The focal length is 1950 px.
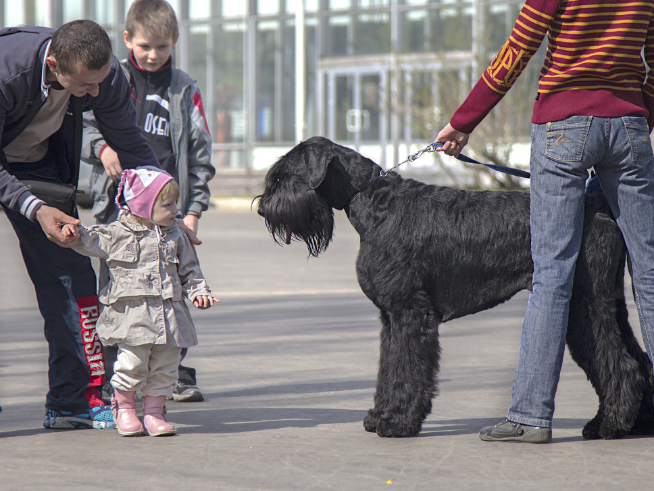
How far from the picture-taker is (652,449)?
7743 mm

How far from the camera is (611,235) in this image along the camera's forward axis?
798cm

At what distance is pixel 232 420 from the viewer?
29.5 feet

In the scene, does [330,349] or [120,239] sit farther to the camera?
[330,349]

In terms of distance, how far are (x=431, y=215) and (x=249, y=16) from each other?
179 feet

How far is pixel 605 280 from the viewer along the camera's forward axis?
26.0 ft

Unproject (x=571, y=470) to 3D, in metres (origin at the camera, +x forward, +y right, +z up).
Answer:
(7.13, 0.90, -0.82)

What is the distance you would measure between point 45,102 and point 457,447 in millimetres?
2305

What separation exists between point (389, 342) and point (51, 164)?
71.9 inches

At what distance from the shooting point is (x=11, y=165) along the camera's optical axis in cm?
874

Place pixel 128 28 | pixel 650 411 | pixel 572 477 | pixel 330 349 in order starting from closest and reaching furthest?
pixel 572 477 → pixel 650 411 → pixel 128 28 → pixel 330 349

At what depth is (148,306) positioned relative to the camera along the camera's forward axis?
26.9 ft

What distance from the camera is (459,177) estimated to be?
159 feet

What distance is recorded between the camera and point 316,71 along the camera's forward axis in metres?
59.8

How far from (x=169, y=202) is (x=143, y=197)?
4.5 inches

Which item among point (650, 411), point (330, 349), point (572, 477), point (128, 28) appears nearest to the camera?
point (572, 477)

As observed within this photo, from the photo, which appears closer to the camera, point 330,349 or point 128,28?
point 128,28

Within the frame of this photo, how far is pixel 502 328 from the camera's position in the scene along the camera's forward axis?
1427cm

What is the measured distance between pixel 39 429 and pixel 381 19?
5075cm

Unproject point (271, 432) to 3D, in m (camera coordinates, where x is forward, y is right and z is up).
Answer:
(8.49, -0.24, -0.81)

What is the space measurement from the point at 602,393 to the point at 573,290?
1.46ft

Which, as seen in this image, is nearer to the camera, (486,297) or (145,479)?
(145,479)

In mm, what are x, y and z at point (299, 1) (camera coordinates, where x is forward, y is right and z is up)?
(58763, -825, 7343)
